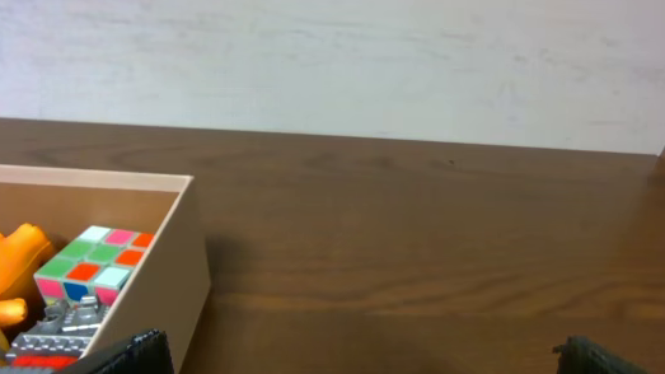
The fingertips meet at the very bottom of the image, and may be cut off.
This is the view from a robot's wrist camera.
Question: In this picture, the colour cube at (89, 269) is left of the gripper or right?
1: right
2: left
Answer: 2

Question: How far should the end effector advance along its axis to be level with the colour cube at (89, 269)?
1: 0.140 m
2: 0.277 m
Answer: 1

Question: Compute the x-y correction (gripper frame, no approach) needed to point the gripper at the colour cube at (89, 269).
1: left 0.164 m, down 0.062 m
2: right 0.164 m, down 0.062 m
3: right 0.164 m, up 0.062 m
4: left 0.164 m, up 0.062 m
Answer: 1

